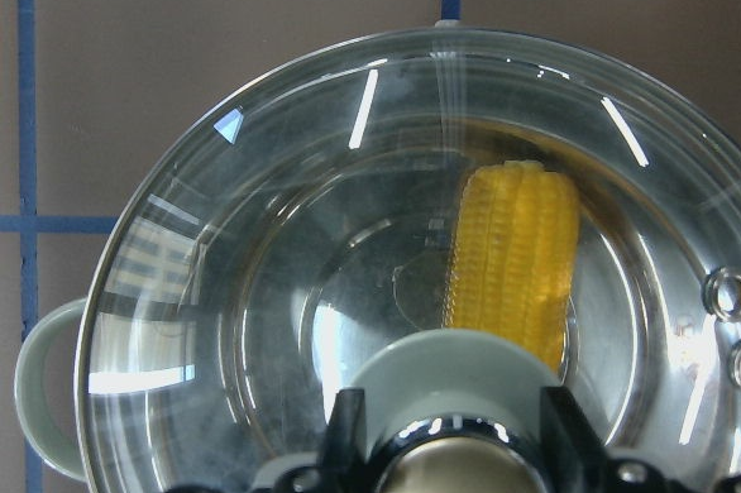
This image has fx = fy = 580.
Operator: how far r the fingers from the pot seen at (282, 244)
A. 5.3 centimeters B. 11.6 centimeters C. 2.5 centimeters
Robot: B. 11.6 centimeters
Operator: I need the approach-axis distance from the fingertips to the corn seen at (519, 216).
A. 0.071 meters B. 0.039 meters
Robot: A. 0.071 meters
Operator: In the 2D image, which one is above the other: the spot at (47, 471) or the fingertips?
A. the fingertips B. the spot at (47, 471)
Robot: A. the fingertips
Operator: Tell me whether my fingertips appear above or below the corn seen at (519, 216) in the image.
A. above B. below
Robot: B. below
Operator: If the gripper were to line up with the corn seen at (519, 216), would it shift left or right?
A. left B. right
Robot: B. right
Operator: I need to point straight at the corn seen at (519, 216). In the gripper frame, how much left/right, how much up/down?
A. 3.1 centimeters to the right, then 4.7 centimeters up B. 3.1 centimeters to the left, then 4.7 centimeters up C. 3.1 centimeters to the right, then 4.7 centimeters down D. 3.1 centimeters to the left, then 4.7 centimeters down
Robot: A. 3.1 centimeters to the right, then 4.7 centimeters up
